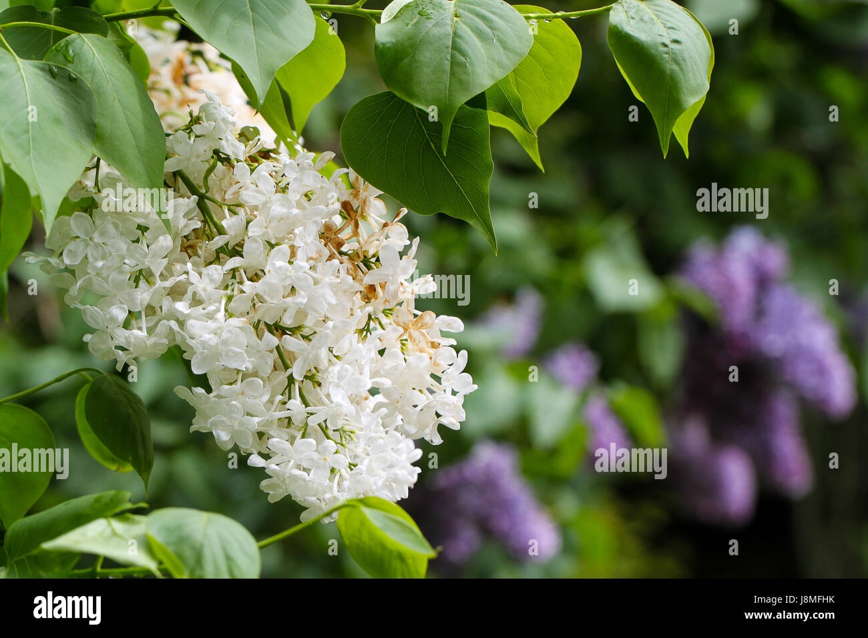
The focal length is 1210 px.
Measure how far the point at (x=322, y=475) and the glossy green leaf at (x=541, y=79) are from each other.

16.3 cm

What's the depth of the point at (x=131, y=265) in this frame?

40.4 cm

From where this photo was taken, how far away is the glossy green leaf at (x=541, y=79)?

43.9 cm

I'm wondering how far the point at (x=131, y=265) is from the point at (x=241, y=394).

5.7 cm

Less than 80 cm from the camera: is that where the point at (x=322, y=475) is? Yes or no?

Yes

camera to the point at (x=241, y=394) distance pls

40.0 cm

Give the depth of the point at (x=635, y=11) relative to the camera.

41.6 cm

